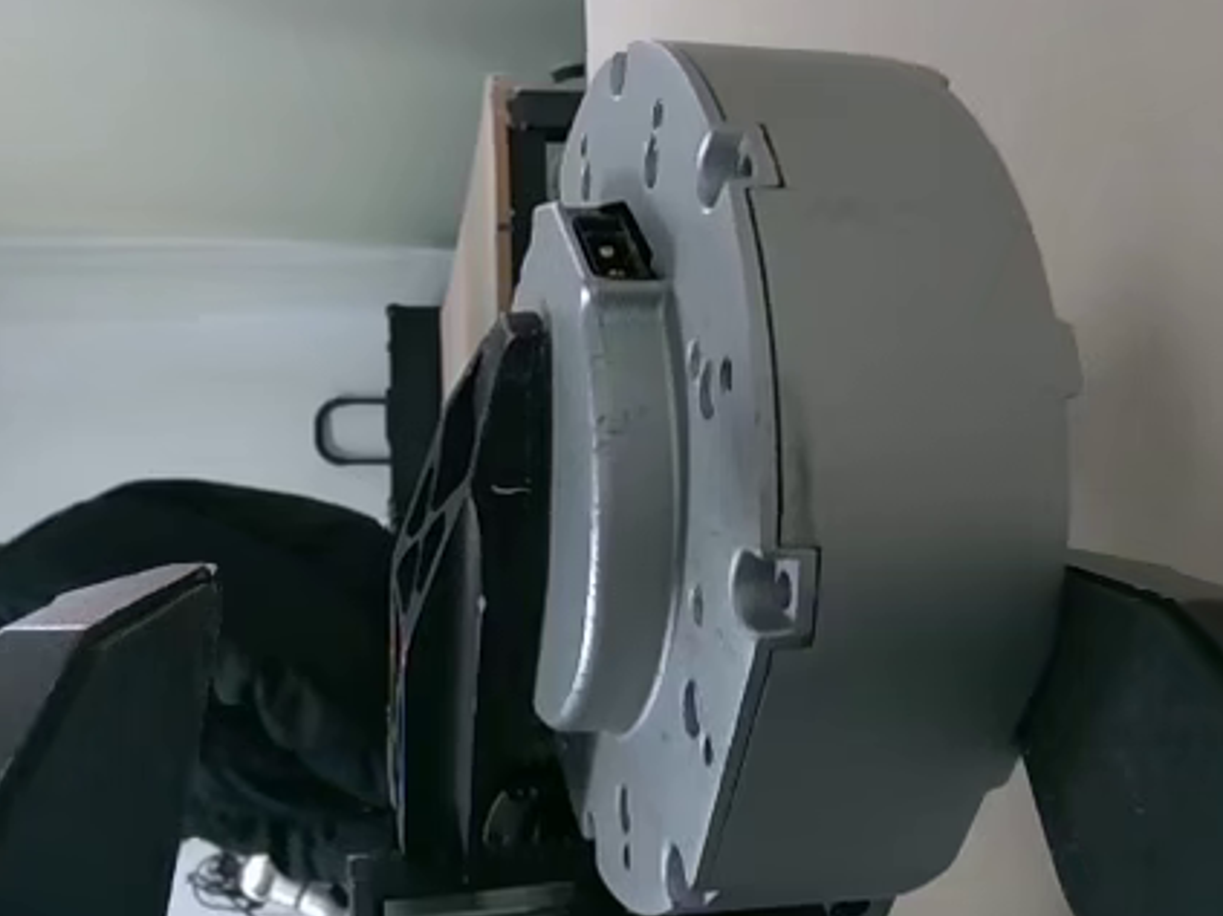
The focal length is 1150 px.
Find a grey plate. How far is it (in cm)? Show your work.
Position in the image: (666, 527)
Endpoints: (785, 52), (822, 901)
Span in the image = sqrt((822 - 785)^2 + (901 - 52)^2) = 850 px
Actual span ≈ 7.4 cm
Depth = focal length * actual span / span in the image = 1150 * 7.4 / 850 = 10.0 cm
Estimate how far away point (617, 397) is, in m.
0.095
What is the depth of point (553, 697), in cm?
10.4
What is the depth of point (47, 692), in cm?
7.0
